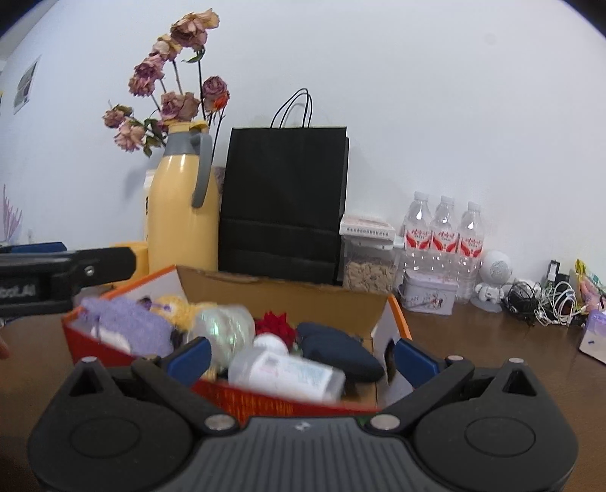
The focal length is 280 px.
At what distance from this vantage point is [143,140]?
0.502 meters

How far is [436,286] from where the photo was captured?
0.486 metres

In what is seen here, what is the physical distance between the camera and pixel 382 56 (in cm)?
49.9

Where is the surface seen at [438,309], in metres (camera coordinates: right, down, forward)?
(0.258, 0.069, 0.493)

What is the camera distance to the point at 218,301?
411mm

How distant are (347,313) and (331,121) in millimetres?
447

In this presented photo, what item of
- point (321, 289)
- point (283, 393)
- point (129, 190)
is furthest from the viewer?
point (129, 190)

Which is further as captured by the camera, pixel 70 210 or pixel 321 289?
pixel 70 210

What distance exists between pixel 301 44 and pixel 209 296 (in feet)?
2.066

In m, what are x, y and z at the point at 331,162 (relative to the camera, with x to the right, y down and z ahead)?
(0.051, -0.205, 0.491)

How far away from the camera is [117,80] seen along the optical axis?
653 mm

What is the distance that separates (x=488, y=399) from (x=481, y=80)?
2.429 ft

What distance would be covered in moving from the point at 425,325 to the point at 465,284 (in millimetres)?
187

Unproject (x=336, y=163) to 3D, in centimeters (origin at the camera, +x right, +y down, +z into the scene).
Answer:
(6.0, -20.2, 48.8)

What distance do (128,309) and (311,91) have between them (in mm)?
597

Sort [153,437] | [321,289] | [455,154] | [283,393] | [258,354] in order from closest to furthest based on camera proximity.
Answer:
[153,437] → [283,393] → [258,354] → [321,289] → [455,154]

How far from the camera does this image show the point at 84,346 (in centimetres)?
19.1

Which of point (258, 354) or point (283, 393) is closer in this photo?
point (283, 393)

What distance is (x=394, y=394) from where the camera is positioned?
219 millimetres

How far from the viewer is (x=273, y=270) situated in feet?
1.873

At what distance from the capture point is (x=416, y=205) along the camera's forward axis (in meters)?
0.566

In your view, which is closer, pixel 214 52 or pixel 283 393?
pixel 283 393

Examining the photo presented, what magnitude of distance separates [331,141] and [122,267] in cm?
45.1
